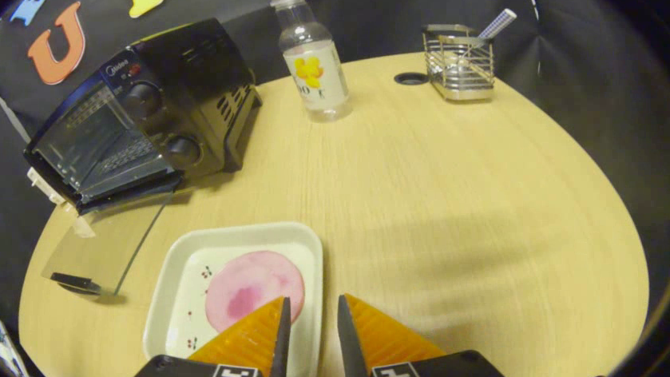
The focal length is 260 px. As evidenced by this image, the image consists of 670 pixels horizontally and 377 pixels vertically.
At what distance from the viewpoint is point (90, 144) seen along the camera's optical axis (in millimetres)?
326

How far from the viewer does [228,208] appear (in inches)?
9.82

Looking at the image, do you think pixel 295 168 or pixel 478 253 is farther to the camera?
pixel 295 168

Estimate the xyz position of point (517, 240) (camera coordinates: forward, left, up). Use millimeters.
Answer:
(156, -141, -42)

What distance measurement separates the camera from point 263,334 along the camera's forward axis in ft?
0.306

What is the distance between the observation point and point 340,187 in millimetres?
235

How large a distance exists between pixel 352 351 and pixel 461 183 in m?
0.179

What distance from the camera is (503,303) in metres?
0.127

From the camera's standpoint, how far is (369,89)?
37.2cm

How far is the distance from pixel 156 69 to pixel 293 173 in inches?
7.17

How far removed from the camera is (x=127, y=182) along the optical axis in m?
0.268

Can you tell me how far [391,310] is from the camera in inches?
5.76

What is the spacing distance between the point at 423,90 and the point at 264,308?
0.365m

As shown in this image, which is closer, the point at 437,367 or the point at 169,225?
the point at 437,367

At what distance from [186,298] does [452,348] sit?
0.684 feet

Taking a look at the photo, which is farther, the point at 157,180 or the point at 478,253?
the point at 157,180

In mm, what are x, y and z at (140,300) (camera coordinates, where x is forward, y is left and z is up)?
(175, 189, -125)

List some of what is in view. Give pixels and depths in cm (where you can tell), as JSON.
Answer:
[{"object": "wire basket", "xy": [458, 62]}, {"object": "bottle", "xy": [310, 59], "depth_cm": 25.0}, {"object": "white dish", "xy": [178, 290], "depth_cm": 17.9}, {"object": "food", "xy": [254, 289]}]
